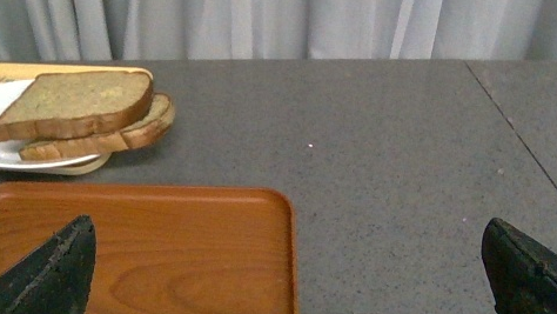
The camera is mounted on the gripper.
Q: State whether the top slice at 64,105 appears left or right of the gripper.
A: Left
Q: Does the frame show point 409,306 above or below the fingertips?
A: Below
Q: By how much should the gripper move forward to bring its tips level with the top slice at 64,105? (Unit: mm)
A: 341 mm
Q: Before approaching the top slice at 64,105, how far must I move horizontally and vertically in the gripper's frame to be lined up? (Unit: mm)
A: Left by 197 mm / down by 148 mm
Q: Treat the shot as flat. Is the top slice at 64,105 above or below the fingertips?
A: Above
